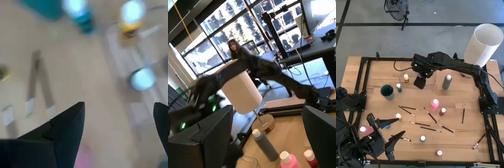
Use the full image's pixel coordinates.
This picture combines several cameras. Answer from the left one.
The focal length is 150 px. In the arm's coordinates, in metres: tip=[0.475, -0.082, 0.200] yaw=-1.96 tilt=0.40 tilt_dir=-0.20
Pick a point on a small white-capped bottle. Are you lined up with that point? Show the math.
Small white-capped bottle: pixel (142, 79)
Spot straight below the gripper: (119, 94)
Gap right in the image ≈ 0.031 m
Gap up in the image ≈ 0.027 m
Image right, in the arm's axes = (cos(yaw), sin(yaw)) = (cos(-1.96), sin(-1.96)) = (-0.379, -0.925)
Image up, in the arm's axes = (-sin(yaw), cos(yaw)) = (0.925, -0.379)
Move = gap right × image right + gap up × image up = 0.031 × (-0.379, -0.925) + 0.027 × (0.925, -0.379) = (0.013, -0.039) m
Target = tip + move = (0.475, -0.082) + (0.013, -0.039) = (0.488, -0.121) m
Length of the move = √(0.013² + (-0.039)²) = 0.041 m
Lined up (within 0.02 m)? 0.041 ≥ 0.02, so no
